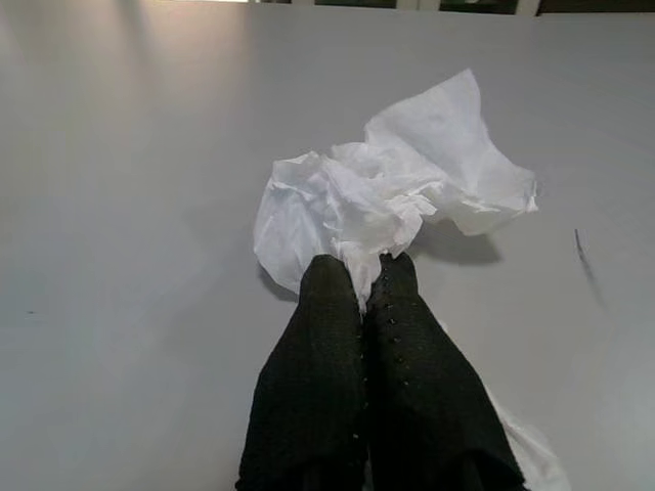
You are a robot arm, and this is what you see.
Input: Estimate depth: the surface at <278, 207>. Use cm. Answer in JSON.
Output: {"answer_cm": 12.4}
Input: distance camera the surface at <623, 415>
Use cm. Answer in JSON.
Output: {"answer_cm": 9.0}
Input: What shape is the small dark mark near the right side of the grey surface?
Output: It is a short, thin, slightly slanted line.
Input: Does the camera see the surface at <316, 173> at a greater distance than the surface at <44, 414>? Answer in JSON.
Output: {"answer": true}
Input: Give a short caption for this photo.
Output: Black gripper pinching a crumpled tissue
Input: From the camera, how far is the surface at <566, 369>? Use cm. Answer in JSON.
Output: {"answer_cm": 10.1}
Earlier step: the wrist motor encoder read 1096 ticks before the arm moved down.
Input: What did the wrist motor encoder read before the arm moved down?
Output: The wrist motor encoder read 1096 ticks.
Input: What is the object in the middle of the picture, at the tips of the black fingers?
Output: A crumpled white tissue
